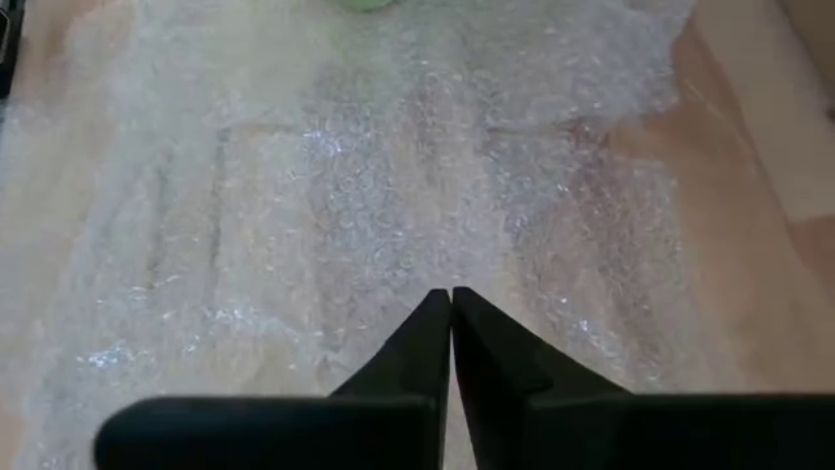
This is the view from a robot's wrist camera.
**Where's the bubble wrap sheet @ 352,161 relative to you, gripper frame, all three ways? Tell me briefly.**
The move is 44 millimeters to the left, 14 millimeters up and 129 millimeters forward.

